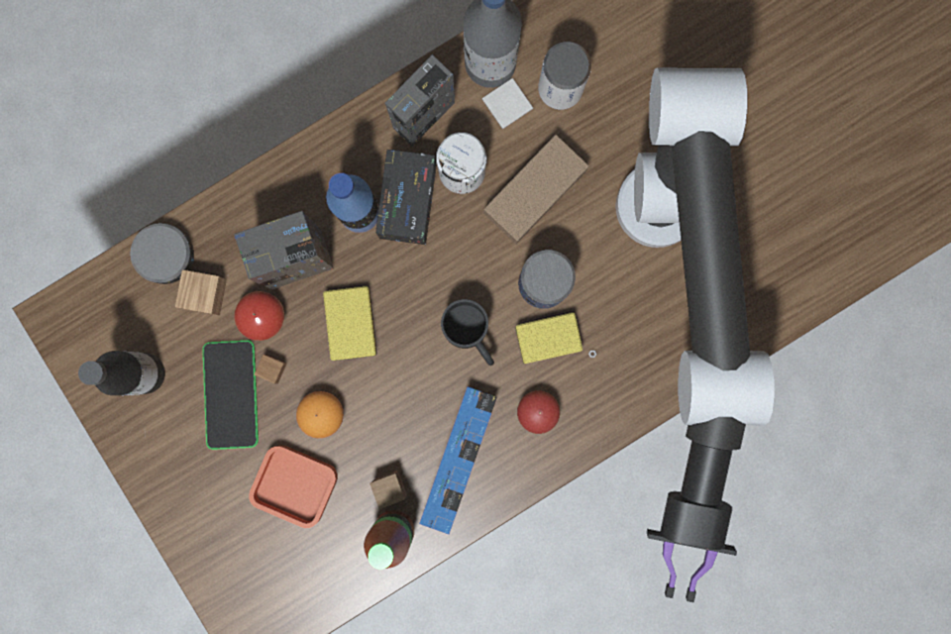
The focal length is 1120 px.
How far back from the lens is the bottle at 353,202?
1.46 m.
Now find how far the bottle at 353,202 is from the box at 406,197.
0.12 m.
How far into the scene is the surface at 781,388, counting from the camera?
2.26 m.
Say how far the surface at 384,522 is from the surface at 274,457.
0.23 m.
Range to the surface at 566,492?
2.25 m.
The box at 406,197 — depth?
1.57 m.
Tell me the distance between the camera and the surface at 604,55.
1.65 m.
Which of the surface at 384,522 or the surface at 732,558 is the shorter distance from the camera?
The surface at 384,522.
